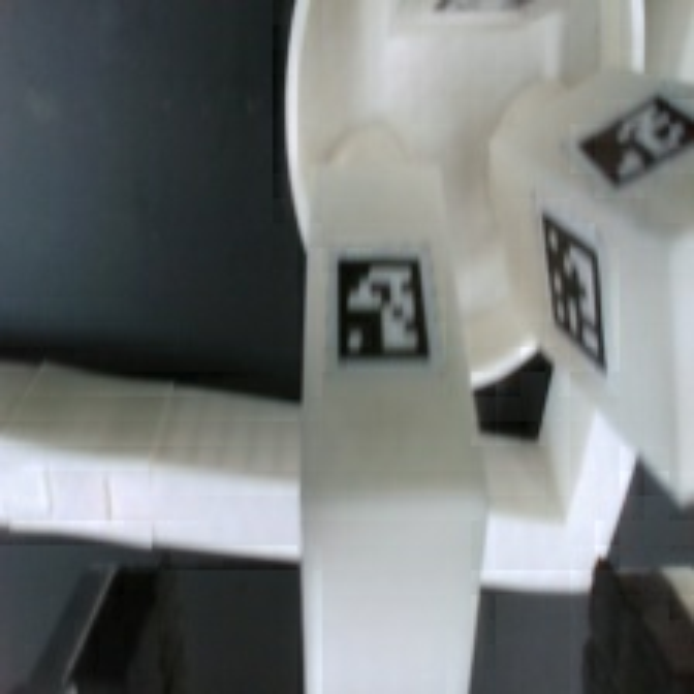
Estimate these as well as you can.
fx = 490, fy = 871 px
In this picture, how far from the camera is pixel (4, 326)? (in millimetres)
The depth of pixel (4, 326) is 189 millimetres.
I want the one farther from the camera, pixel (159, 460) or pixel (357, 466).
Of the two, pixel (159, 460) and pixel (357, 466), the farther is pixel (159, 460).
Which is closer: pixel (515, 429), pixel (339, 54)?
Comparing pixel (515, 429) and pixel (339, 54), the smaller distance from the camera belongs to pixel (339, 54).
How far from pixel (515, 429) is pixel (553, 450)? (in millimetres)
Measured in 3D, the distance from pixel (553, 450) to pixel (515, 429) is 18 millimetres.
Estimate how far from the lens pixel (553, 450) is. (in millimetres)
In this image, the depth of pixel (553, 450) is roughly 193 millimetres.
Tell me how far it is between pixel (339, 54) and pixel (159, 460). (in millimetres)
Taking depth into account, pixel (339, 54) and pixel (159, 460) are 102 millimetres apart.
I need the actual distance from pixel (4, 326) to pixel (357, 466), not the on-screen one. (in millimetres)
The 3D distance between pixel (4, 326) and pixel (357, 466) comes to 167 millimetres.
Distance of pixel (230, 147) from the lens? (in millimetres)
In this image, the depth of pixel (230, 147) is roughly 173 millimetres.
